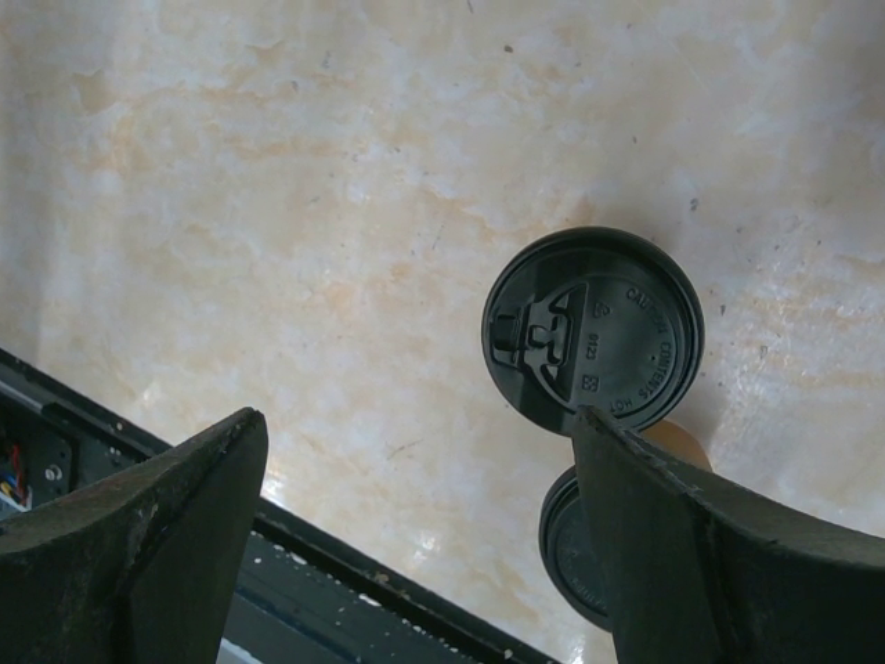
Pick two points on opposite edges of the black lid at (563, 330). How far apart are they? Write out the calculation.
True span: about 8.6 cm
Edges: (482, 335), (703, 323)
Apparent span = sqrt((703 - 482)^2 + (335 - 323)^2) = 221 px
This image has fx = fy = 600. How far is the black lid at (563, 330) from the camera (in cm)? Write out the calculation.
Distance = focal length * true span / apparent span = 600 * 8.6 / 221 = 23.3 cm
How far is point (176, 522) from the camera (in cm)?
9.7
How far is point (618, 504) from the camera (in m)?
0.114
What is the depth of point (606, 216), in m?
0.320
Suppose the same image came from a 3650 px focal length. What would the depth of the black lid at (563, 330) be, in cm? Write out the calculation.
Distance = focal length * true span / apparent span = 3650 * 8.6 / 221 = 142.0 cm
